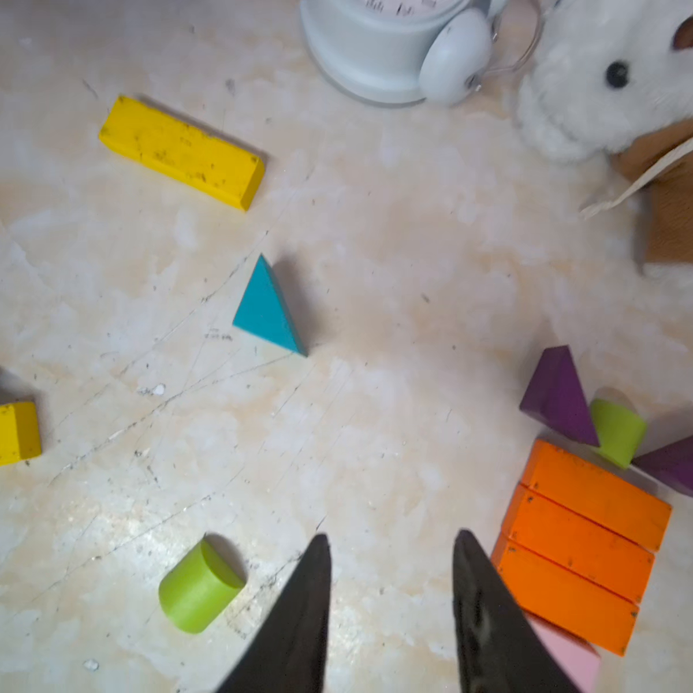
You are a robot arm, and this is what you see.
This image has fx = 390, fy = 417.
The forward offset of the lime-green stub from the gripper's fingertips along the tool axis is thirteen centimetres.
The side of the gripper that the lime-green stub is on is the right.
